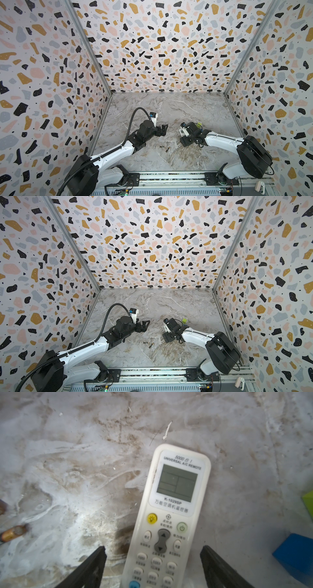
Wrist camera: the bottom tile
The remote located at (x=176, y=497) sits 4.8 centimetres from the gripper's fingertips.
